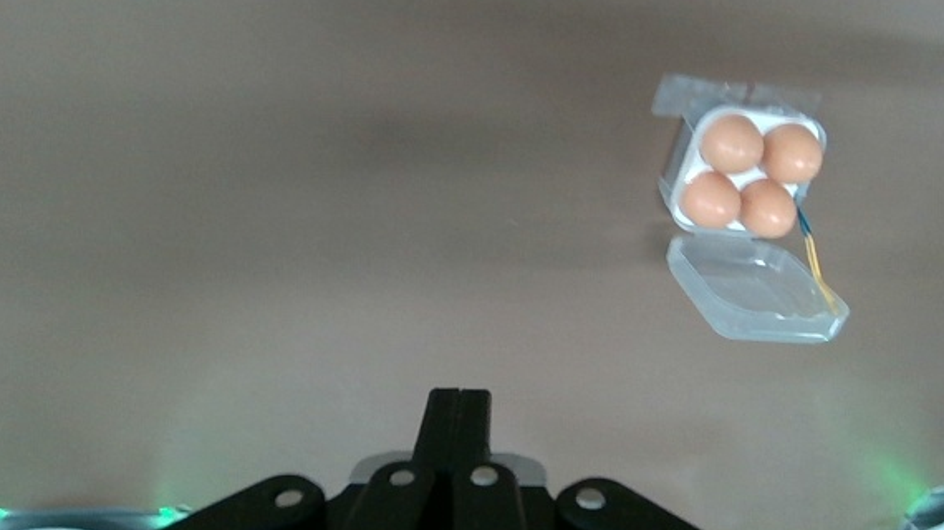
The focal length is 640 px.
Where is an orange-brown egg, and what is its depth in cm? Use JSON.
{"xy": [767, 206], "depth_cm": 46.5}
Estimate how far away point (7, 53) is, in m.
0.386
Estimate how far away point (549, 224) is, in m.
0.503
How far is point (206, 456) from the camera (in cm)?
56.9
